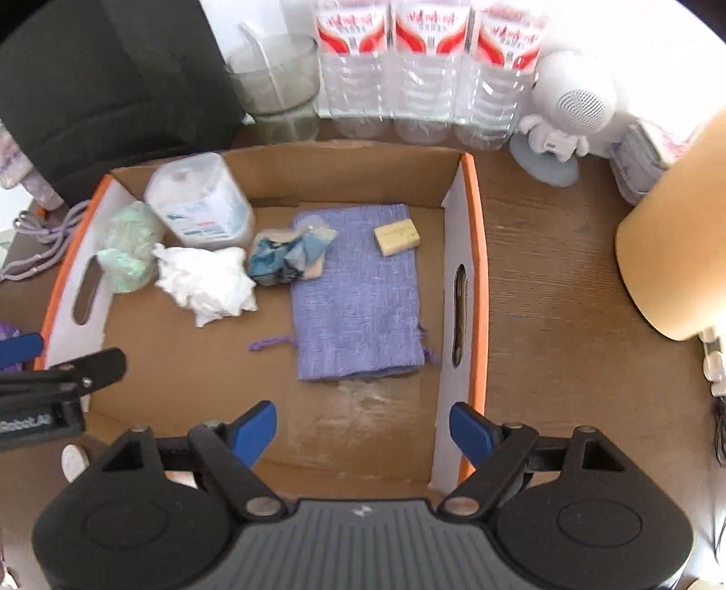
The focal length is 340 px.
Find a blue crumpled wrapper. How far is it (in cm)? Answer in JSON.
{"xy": [284, 257], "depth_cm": 23.8}
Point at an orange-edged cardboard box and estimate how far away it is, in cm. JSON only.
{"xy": [472, 254], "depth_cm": 18.7}
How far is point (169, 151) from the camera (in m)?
0.24
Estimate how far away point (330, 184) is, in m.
0.26
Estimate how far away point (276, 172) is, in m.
0.24
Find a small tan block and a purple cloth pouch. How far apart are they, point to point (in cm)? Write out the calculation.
Small tan block: pixel (397, 236), depth ≈ 25.0 cm
Purple cloth pouch: pixel (359, 295), depth ≈ 24.1 cm
Offset in the image plane ≈ 5.5 cm
Depth offset = 25.0 − 24.1 = 0.9 cm
Distance = √(offset in the image plane² + depth offset²) = √(5.5² + 0.9²) = 5.6 cm
